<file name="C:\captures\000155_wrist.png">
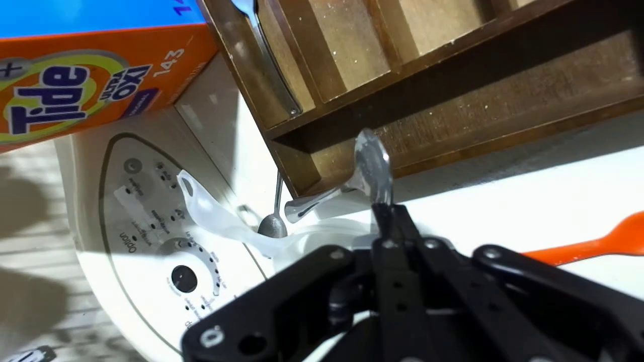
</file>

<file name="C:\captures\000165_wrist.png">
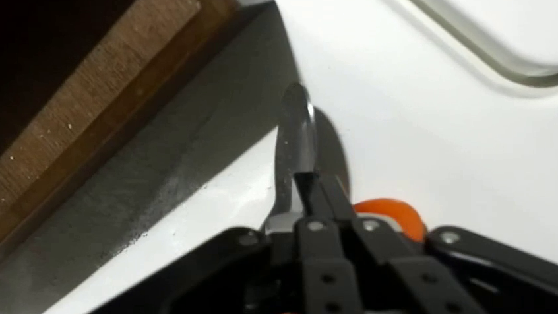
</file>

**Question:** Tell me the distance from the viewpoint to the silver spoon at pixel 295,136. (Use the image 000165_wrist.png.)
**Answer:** 17.9 cm

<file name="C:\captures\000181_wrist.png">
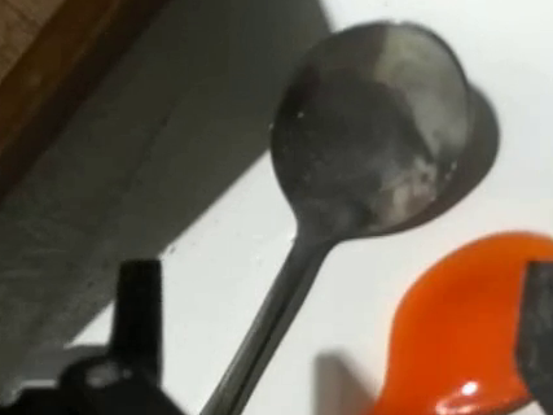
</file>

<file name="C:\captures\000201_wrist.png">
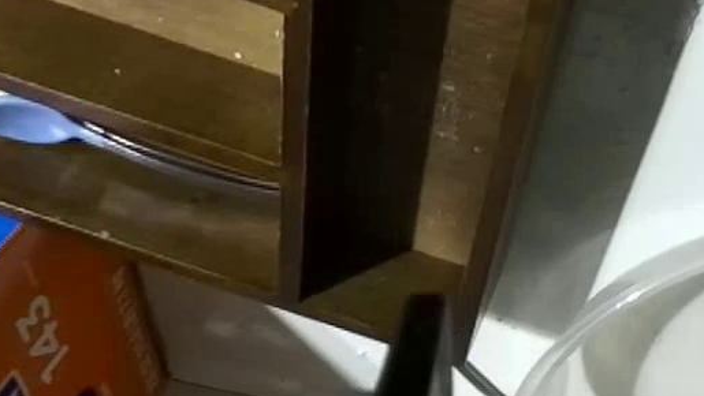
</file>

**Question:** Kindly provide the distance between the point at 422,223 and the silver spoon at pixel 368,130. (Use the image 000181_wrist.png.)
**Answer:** 2.5 cm

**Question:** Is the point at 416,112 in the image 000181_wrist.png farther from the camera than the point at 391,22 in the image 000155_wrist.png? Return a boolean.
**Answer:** False

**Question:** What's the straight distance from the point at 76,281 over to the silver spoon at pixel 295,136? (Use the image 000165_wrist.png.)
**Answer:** 16.2 cm

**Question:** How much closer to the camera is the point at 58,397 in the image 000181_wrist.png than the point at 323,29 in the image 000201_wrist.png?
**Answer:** 19.3 cm

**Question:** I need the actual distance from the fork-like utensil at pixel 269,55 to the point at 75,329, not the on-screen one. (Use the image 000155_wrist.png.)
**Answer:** 55.9 cm

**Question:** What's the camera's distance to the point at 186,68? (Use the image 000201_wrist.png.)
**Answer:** 37.3 cm

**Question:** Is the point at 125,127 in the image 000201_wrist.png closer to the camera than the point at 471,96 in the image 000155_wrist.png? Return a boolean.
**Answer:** False

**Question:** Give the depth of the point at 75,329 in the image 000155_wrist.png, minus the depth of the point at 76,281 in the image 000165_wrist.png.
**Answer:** 33.7 cm

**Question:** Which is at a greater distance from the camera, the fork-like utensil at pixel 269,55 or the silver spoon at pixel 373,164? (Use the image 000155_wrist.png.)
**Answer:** The fork-like utensil

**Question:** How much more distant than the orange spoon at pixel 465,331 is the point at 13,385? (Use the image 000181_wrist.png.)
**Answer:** 4.7 cm

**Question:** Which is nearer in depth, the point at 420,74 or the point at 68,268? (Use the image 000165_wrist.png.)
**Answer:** The point at 420,74

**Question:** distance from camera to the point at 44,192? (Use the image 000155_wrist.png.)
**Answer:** 62.4 cm

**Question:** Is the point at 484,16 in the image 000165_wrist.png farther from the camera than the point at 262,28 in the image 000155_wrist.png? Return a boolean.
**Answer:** False

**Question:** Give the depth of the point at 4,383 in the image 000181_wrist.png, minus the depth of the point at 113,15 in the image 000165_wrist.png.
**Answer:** 6.5 cm

